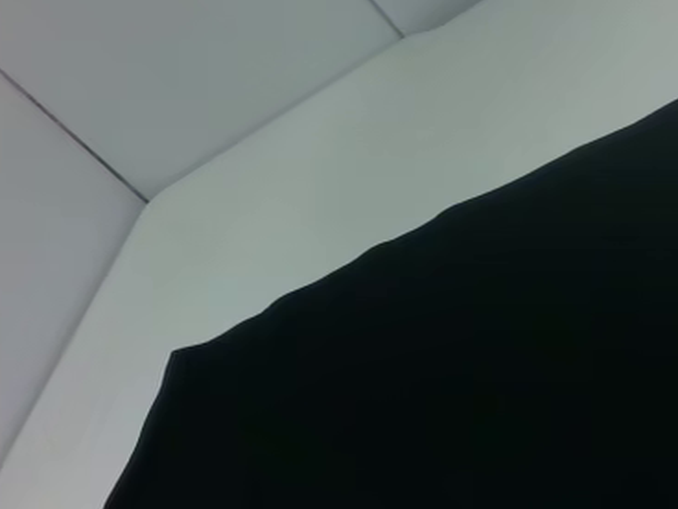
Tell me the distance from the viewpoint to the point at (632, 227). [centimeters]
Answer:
56.8 cm.
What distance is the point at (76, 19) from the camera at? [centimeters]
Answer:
108.0 cm.
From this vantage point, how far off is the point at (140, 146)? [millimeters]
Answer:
1198 mm.
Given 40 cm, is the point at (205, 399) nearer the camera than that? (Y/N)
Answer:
N.
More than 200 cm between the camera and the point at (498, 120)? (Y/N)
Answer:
N.
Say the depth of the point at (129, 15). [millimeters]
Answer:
1064 mm.
